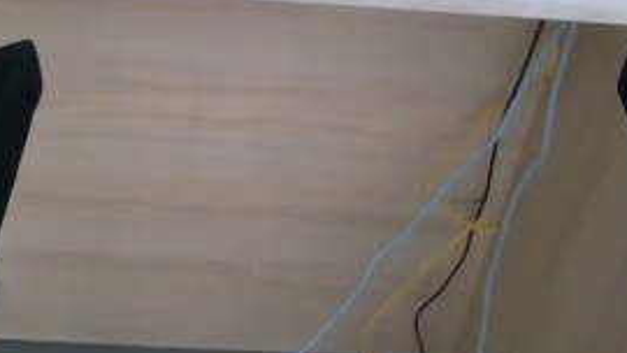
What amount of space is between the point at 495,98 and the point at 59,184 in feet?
1.755

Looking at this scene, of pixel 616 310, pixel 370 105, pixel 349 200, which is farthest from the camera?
pixel 349 200

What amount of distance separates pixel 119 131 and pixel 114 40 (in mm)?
127

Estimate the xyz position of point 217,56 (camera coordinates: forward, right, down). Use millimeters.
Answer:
(805, -101, -129)

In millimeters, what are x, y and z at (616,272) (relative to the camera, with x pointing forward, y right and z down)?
(681, 268, 83)

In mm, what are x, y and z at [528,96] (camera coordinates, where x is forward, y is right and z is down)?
(810, 233, -86)

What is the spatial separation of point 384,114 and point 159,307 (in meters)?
0.460

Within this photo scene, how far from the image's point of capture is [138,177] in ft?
3.033

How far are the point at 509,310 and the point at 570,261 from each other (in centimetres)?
16.4

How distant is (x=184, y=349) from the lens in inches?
44.41

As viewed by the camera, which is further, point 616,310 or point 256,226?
point 256,226

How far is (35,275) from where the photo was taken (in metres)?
1.051

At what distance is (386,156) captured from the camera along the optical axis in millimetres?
905

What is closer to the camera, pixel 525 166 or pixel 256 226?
pixel 525 166

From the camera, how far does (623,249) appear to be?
67.1 centimetres

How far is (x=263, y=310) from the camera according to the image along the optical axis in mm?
1100

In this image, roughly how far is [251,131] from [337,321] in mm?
363

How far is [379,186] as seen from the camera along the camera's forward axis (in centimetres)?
93.9

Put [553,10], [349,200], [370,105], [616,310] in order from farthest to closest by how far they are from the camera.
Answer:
[349,200] > [370,105] > [616,310] > [553,10]

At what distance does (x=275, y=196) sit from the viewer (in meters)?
0.948

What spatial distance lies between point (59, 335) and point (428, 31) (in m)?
0.731

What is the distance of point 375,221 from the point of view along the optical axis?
3.216ft

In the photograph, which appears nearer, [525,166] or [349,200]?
[525,166]
